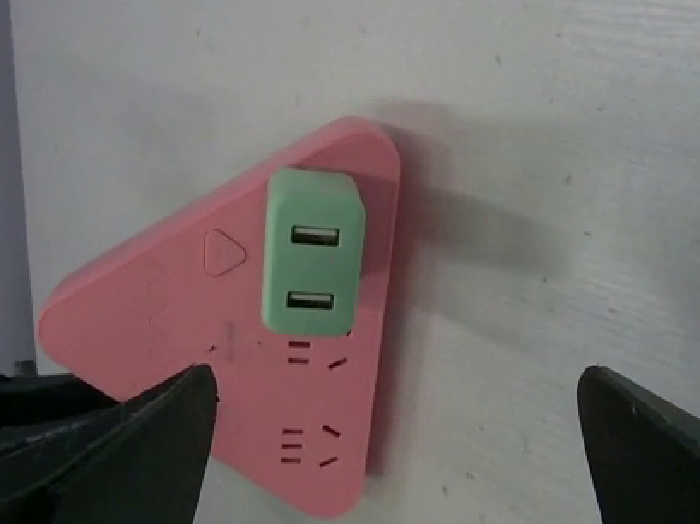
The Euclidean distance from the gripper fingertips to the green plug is 5.6 centimetres.
